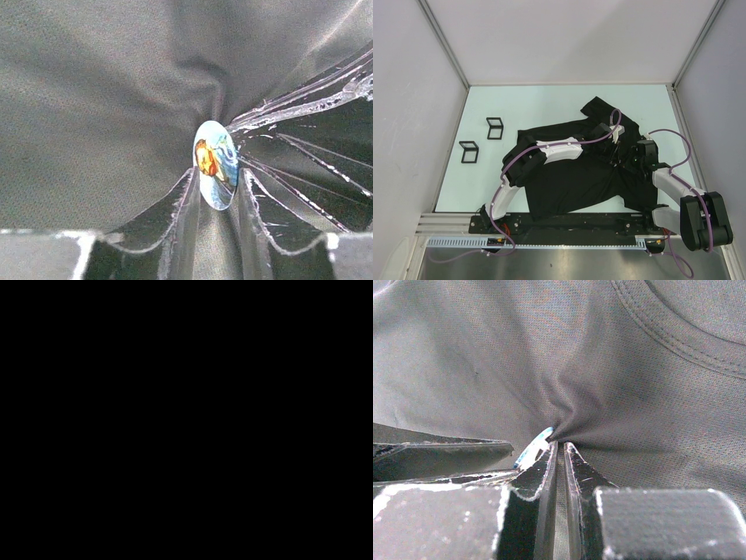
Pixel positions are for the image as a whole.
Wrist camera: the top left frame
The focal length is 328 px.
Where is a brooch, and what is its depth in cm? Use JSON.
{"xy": [216, 153], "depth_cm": 15.3}
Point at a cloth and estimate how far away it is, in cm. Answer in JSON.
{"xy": [76, 59], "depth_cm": 14.6}
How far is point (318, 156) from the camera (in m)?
0.132
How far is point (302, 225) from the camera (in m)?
0.085
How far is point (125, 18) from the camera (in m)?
0.154
